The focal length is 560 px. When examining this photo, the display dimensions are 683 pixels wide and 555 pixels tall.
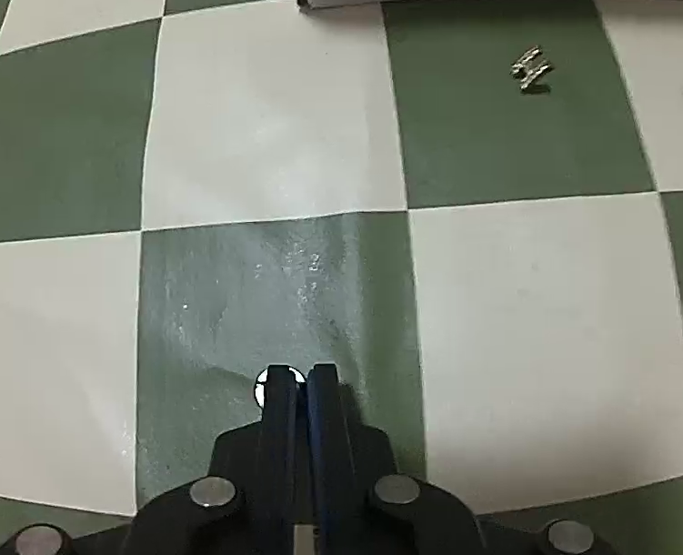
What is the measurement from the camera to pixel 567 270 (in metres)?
0.138

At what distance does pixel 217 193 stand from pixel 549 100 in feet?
0.329

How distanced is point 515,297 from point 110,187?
11.8 cm

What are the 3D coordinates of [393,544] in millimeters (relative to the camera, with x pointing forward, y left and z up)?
(72, -8, -37)

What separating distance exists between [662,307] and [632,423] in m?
0.032

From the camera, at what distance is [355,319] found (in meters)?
0.139

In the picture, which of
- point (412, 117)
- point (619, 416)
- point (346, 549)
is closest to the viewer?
point (346, 549)

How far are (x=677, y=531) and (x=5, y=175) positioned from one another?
22.9cm

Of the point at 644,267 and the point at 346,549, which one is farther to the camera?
the point at 644,267

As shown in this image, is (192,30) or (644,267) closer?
(644,267)

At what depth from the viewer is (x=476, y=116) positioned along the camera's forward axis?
15.1 cm

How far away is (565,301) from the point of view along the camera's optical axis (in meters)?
0.137

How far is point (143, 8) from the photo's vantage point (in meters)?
0.171

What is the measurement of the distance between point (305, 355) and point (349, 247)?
0.099 feet

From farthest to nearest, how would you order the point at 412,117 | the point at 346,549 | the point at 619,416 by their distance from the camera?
the point at 412,117, the point at 619,416, the point at 346,549

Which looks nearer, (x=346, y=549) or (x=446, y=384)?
(x=346, y=549)

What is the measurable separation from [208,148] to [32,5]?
0.366ft

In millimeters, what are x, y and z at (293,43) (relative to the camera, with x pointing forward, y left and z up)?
(162, 14, 72)

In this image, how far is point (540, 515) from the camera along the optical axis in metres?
0.124

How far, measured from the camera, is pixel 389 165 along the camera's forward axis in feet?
0.489

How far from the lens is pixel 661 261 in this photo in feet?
0.449

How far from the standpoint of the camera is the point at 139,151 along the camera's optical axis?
0.156 metres

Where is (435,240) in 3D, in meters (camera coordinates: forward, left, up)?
(0.143, -0.024, 0.009)
